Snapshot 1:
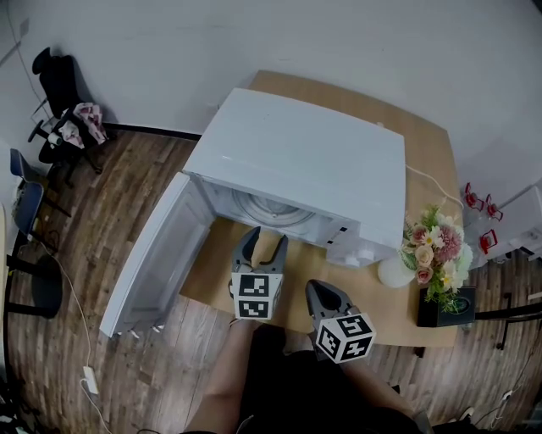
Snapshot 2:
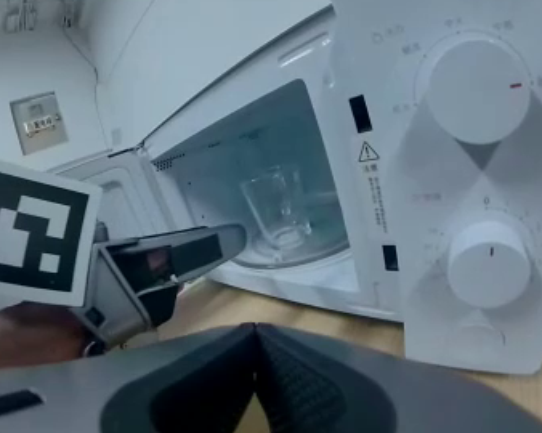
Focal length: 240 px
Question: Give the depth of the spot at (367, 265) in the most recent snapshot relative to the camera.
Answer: 18.5 centimetres

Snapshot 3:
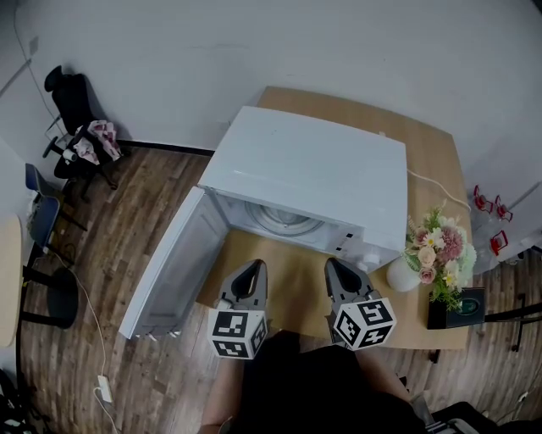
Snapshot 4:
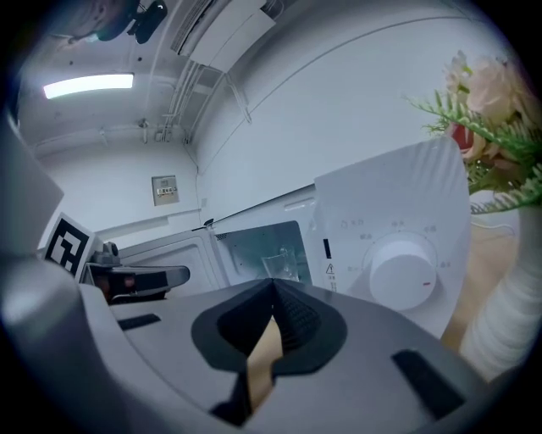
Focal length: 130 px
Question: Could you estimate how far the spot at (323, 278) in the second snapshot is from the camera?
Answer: 24.9 centimetres

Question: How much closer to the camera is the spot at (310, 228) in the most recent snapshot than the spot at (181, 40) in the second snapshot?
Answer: 106.6 centimetres

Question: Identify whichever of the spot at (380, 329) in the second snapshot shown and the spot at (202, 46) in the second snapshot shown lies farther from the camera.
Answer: The spot at (202, 46) in the second snapshot shown

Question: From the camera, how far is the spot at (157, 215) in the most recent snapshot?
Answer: 186.3 centimetres

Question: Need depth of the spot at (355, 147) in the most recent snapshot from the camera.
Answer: 69.5 centimetres

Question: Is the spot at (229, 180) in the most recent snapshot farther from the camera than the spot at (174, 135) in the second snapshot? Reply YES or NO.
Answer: YES

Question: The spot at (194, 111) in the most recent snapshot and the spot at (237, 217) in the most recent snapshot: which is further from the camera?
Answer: The spot at (194, 111) in the most recent snapshot

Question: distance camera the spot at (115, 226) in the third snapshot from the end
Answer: 32.5 centimetres

